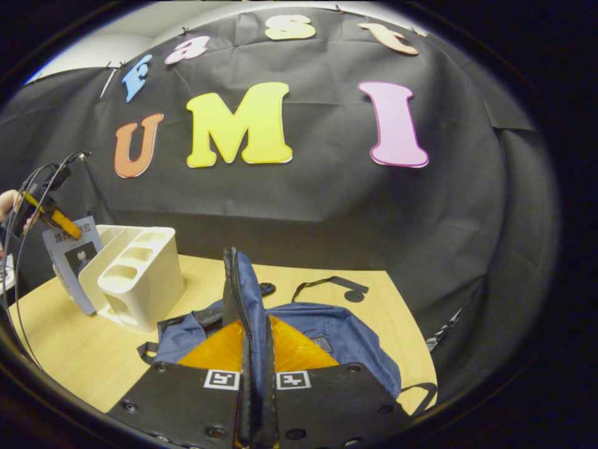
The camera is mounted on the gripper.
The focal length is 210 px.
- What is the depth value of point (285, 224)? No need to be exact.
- Approximately 581 millimeters
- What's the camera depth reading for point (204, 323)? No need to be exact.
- Approximately 310 millimeters
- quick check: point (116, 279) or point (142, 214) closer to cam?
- Point (116, 279)
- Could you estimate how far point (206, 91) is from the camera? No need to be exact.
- Approximately 514 millimeters
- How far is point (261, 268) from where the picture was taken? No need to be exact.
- Approximately 624 millimeters
